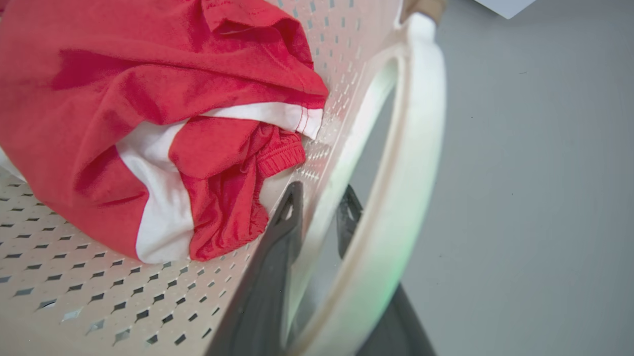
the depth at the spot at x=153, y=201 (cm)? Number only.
15.6

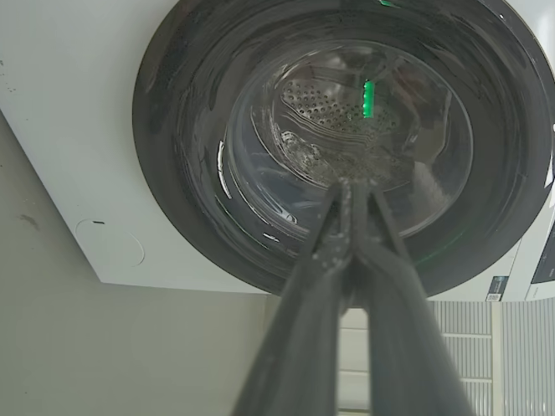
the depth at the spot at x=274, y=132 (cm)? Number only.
55.3

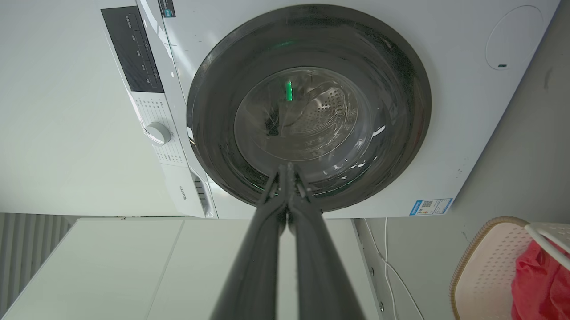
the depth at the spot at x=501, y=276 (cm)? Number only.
45.5

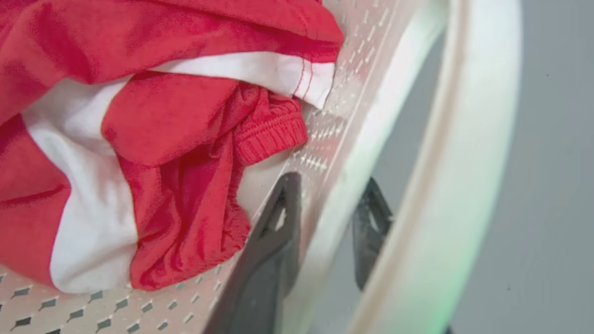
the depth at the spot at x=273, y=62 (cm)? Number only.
18.2

